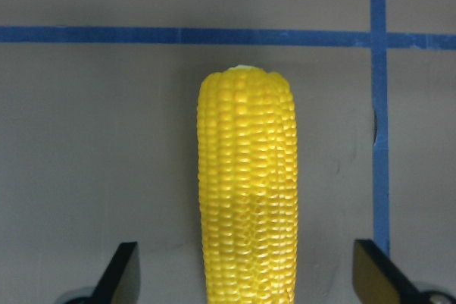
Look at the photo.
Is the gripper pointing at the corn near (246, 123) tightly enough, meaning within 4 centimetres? no
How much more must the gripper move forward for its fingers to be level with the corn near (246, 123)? About 0.8 centimetres, forward only.
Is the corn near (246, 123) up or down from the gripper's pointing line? You'd move up.
